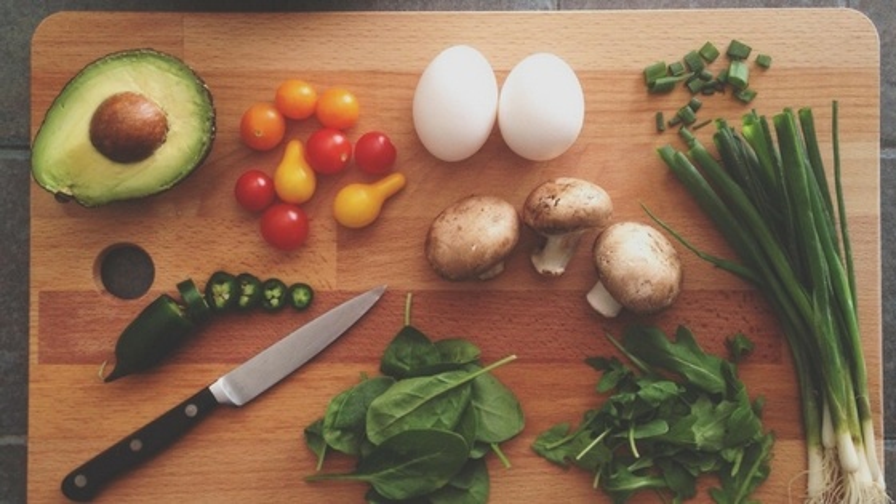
The white egg at (x=456, y=103) appears at a camera distance of 69 centimetres.
The camera's distance to the avocado half at (x=124, y=130) comes out to 67 centimetres.
From the avocado half at (x=124, y=130) to the white egg at (x=456, y=103) it is 16 centimetres.
The z-distance from the camera to point (x=871, y=301) is 73 centimetres.
The photo places point (x=711, y=111) at a depth of 73 centimetres.
Point (x=413, y=191) lies at a distance from point (x=711, y=111) of about 16 centimetres.
The real-world distance between point (x=871, y=301) and point (x=93, y=31) is approximately 43 centimetres.
